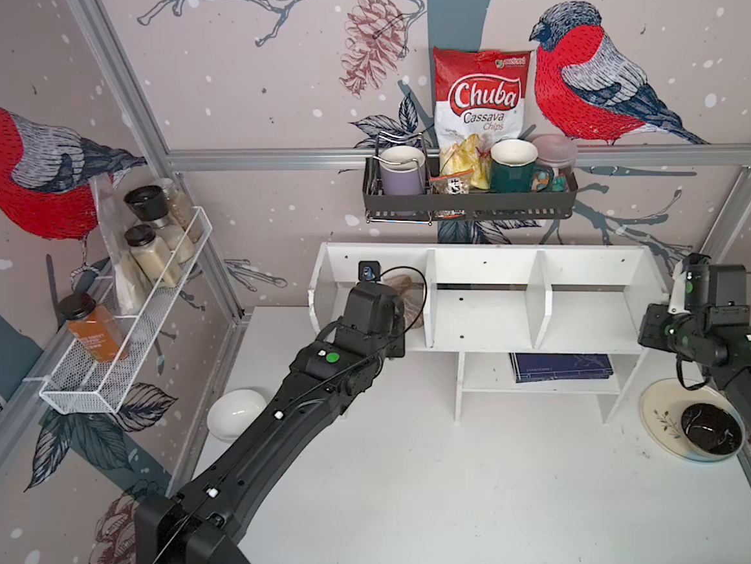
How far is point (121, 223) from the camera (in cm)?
77.4
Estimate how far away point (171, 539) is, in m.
0.462
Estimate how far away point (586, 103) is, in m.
0.911
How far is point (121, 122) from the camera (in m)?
0.853
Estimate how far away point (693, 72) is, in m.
0.859
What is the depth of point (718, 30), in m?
0.802
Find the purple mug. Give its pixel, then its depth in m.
(401, 167), 0.816 m
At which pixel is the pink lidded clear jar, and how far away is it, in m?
(558, 151), 0.863 m
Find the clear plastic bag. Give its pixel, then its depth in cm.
(110, 196), 73.8 cm
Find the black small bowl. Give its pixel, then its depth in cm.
(704, 427), 96.2 cm
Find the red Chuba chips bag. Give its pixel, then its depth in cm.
(481, 92), 79.6 cm
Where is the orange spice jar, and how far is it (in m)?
(90, 324), 0.665 m
